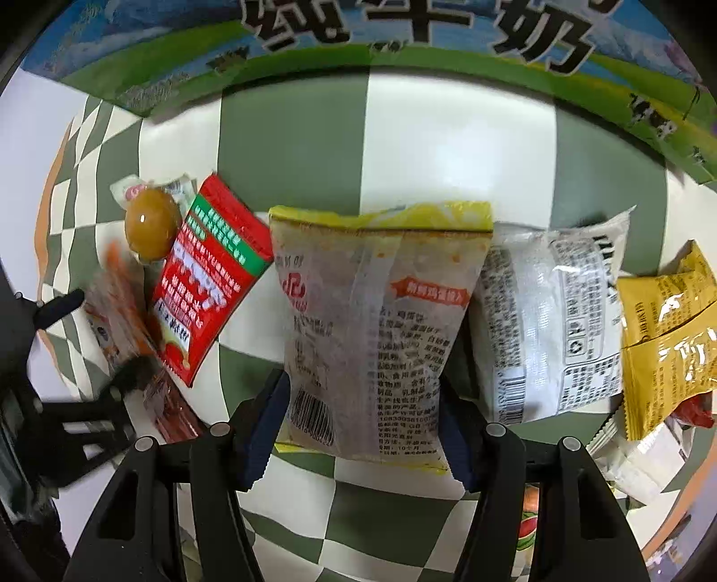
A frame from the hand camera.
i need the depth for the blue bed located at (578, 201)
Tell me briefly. I don't see a blue bed.
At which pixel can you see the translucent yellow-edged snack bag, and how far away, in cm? (372, 322), 9.0 centimeters
